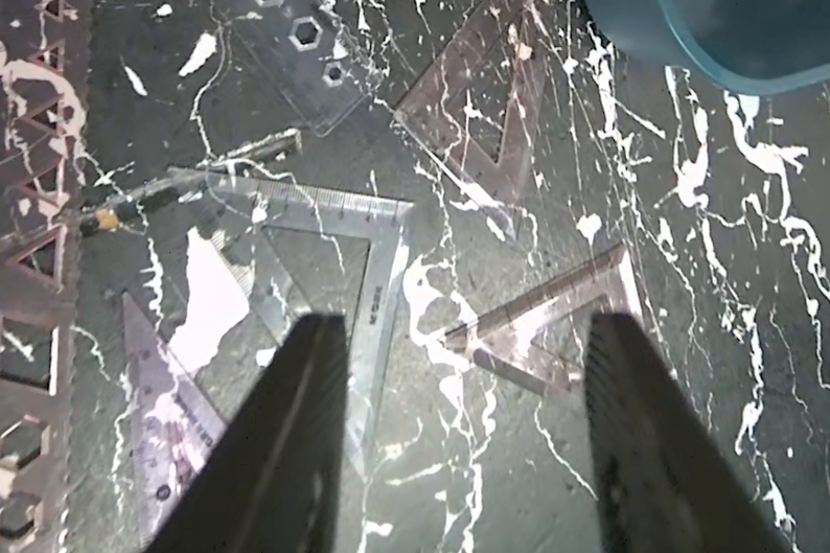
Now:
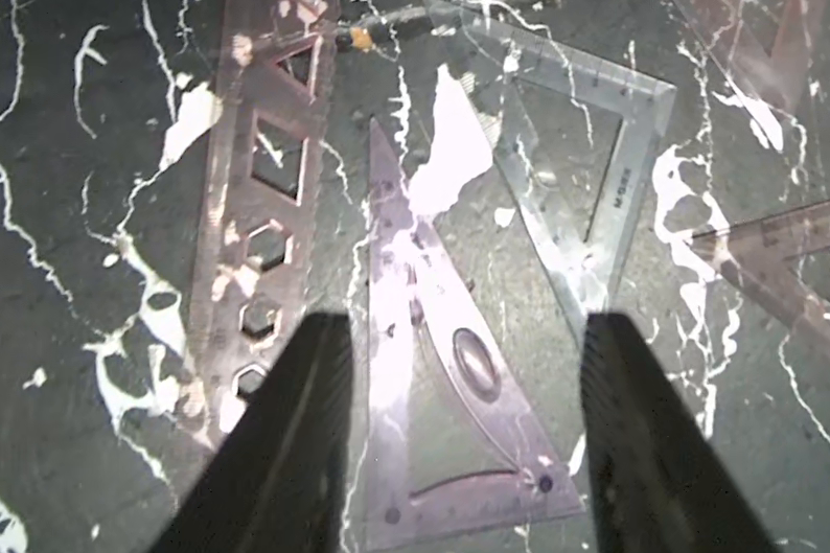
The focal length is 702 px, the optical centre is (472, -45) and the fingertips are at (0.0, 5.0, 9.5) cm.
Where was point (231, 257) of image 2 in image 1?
out of view
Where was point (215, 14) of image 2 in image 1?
out of view
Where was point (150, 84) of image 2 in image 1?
out of view
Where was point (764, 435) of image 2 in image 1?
[530, 497]
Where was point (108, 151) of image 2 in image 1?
out of view
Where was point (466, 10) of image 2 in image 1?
[211, 173]
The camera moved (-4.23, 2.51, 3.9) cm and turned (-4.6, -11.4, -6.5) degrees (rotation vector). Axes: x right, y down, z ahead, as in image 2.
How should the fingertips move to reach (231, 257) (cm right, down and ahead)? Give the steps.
In image 1: out of view, so can't triangulate
Depth by eye ≈ 19.1 cm
Right of the camera ≈ -6.6 cm
Down from the camera ≈ 7.7 cm
Offset = (right, down, depth) - fingertips = (-6.6, 7.7, 19.1) - (0.0, 5.0, 9.5) = (-6.6, 2.7, 9.6) cm
Between the fingers? no
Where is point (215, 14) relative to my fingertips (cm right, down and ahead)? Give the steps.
In image 1: out of view, so can't triangulate
Depth by eye ≈ 19.1 cm
Right of the camera = (x - centre x) × depth / focal length = (215 - 472) × 19.1 / 702 = -7.0 cm
Down from the camera = (y - centre y) × depth / focal length = (14 - (-45)) × 19.1 / 702 = 1.6 cm
Offset = (right, down, depth) - fingertips = (-7.0, 1.6, 19.1) - (0.0, 5.0, 9.5) = (-7.0, -3.4, 9.6) cm
Between the fingers? no
